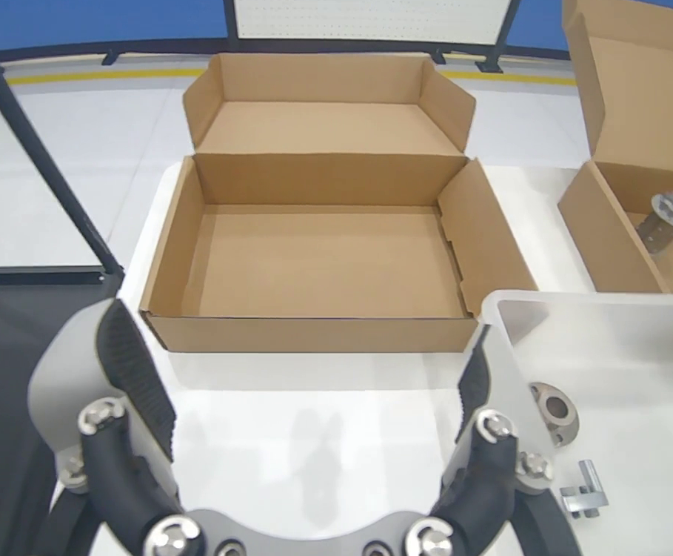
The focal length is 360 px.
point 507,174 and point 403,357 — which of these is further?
point 507,174

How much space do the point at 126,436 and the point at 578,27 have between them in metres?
0.618

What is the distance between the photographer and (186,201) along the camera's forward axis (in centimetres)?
34.6

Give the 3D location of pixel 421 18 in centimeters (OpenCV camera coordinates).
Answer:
(36.8, -112.8, 166.0)

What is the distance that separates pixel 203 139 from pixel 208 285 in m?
0.180

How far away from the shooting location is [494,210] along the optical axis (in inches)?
14.18

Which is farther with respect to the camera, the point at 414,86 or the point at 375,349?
the point at 414,86

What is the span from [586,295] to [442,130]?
0.296 metres

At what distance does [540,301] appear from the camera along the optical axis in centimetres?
26.6

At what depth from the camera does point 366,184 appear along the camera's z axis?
0.424 metres

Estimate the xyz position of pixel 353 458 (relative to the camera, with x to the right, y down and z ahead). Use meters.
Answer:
(0.014, 0.139, 0.265)

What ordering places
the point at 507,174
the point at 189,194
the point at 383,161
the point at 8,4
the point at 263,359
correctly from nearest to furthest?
1. the point at 263,359
2. the point at 189,194
3. the point at 383,161
4. the point at 507,174
5. the point at 8,4

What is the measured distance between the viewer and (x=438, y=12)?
1.648 meters

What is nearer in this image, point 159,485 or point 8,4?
point 159,485

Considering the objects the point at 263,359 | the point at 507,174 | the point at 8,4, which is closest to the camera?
the point at 263,359

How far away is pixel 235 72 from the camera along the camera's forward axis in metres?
0.497

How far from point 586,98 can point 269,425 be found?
515mm

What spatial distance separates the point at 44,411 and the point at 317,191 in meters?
0.376

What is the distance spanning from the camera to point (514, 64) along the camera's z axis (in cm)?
217.3

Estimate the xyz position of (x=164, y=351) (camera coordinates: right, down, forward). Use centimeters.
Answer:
(-15.3, 6.5, 29.7)

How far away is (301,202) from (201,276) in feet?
0.497

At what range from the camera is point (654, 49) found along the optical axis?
49.8 cm

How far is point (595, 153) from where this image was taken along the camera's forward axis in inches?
17.26
